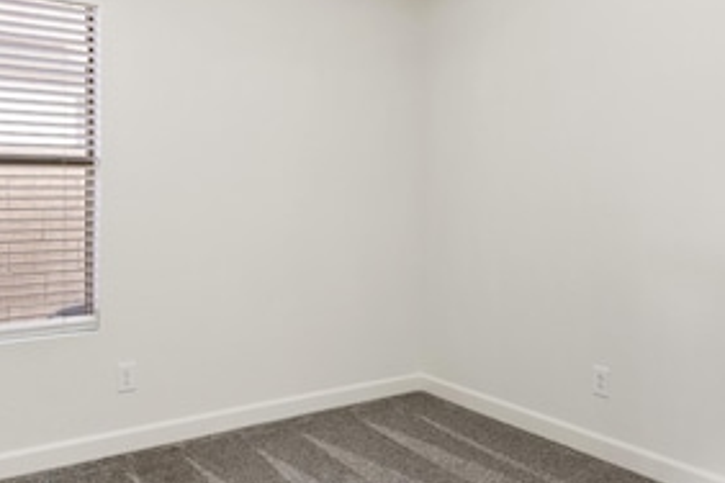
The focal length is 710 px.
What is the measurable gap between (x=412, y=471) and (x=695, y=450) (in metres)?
1.13

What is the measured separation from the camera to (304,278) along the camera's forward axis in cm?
376

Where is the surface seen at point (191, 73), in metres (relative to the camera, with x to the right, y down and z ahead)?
(-0.81, -0.81, 3.32)

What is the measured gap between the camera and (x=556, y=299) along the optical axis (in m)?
3.40

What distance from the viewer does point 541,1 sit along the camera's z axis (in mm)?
3354

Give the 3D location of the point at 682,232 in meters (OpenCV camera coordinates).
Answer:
(1.29, -0.05, 2.85)

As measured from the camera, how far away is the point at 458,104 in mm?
3893

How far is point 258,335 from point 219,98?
3.91ft

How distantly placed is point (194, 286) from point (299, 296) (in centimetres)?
59

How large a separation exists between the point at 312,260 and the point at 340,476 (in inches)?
46.1

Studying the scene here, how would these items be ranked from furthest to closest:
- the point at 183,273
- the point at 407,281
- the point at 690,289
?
the point at 407,281 → the point at 183,273 → the point at 690,289

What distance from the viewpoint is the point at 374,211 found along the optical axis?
3.99m

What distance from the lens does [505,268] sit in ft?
12.0

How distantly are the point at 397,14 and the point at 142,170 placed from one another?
68.9 inches

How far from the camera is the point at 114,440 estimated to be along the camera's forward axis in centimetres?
322

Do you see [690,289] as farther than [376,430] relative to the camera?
No

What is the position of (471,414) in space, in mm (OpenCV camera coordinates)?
(576, 893, 3807)

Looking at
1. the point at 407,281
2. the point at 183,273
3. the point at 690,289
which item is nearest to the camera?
the point at 690,289

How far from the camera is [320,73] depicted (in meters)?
3.73

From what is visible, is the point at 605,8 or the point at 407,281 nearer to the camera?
the point at 605,8

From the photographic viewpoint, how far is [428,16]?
408cm

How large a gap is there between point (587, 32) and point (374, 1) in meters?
1.29

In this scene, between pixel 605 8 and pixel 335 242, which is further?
pixel 335 242
